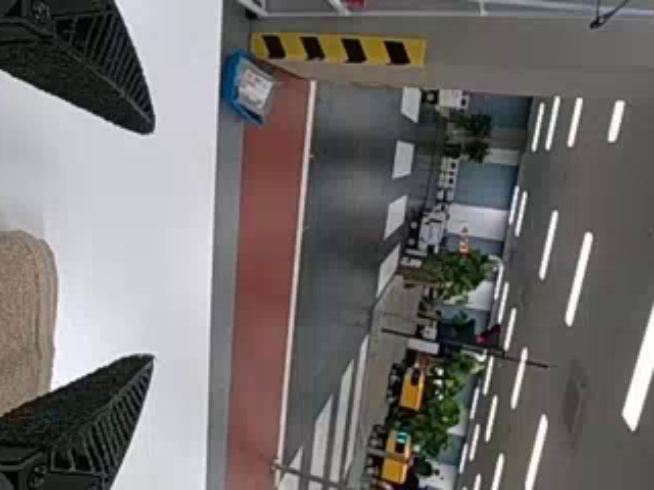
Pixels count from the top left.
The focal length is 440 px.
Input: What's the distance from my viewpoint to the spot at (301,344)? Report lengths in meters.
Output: 3.693 m
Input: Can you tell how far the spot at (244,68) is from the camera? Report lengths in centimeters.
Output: 186.3 cm
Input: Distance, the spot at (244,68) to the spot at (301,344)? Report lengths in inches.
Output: 95.1 in
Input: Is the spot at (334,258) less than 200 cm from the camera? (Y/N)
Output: N
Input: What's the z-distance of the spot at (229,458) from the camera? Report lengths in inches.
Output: 110.3 in
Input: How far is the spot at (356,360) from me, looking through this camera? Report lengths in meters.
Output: 5.969 m
